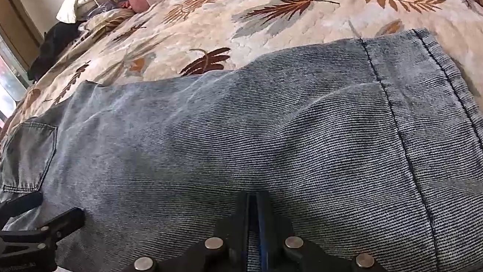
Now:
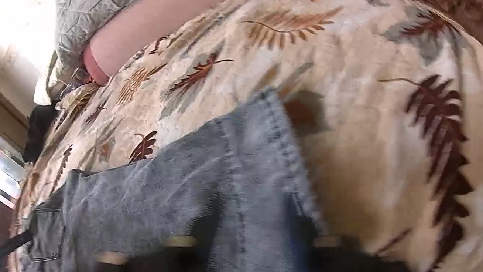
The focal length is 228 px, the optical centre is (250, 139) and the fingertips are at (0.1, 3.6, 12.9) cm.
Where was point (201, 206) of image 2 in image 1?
[348, 143]
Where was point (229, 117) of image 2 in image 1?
[376, 42]
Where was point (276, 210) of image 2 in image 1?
[464, 162]
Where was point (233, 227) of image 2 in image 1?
[402, 181]
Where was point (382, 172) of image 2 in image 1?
out of view
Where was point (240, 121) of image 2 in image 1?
[392, 52]
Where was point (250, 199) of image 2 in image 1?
[424, 143]
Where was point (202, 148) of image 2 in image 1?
[336, 67]
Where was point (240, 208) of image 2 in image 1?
[410, 153]
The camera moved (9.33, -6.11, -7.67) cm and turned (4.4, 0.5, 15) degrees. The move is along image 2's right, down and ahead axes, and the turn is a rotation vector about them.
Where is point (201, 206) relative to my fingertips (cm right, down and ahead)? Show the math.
In image 1: (348, 143)
Lens distortion: small
With the camera's turn undone = (348, 143) rotated by (-4.4, -0.5, -15) degrees = (346, 135)
Disparity in x = 346 - 201 = 145 px
Pixels from centre = 346 - 250 = 96 px
Depth = (focal length * move right - pixels from centre * move ahead) / disparity = (228 * 9.33 - 96 * (-7.67)) / 145 = (2127.24 - (-736.32)) / 145 = 2863.56 / 145 = 19.7 cm
Right of the camera: about -4.5 cm
Down from the camera: about 6.1 cm
From the fingertips = (right, down, depth) - fingertips = (-4.5, 6.1, 19.7) - (0.1, 3.6, 12.9) = (-4.6, 2.5, 6.8) cm
Between the fingers? no
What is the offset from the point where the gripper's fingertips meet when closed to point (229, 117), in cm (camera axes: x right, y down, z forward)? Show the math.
In image 1: (376, 42)
Lens distortion: too large to triangulate
Depth: about 22.3 cm
Right of the camera = (x - centre x) * depth / focal length = (229 - 250) * 22.3 / 228 = -2.1 cm
Down from the camera = (y - centre y) * depth / focal length = (117 - 139) * 22.3 / 228 = -2.2 cm
From the fingertips = (right, down, depth) - fingertips = (-2.1, -2.2, 22.3) - (0.1, 3.6, 12.9) = (-2.2, -5.8, 9.4) cm
Between the fingers? no
